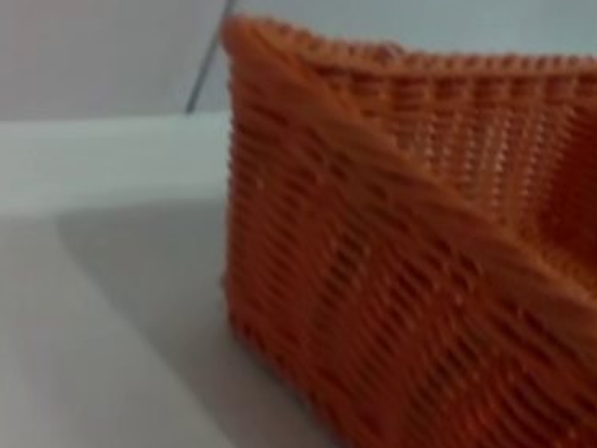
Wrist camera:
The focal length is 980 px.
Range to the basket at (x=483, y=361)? 23.2 centimeters
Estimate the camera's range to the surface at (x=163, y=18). 42.2 centimeters
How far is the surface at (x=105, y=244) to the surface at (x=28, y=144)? 6.9 centimeters
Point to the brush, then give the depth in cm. not visible
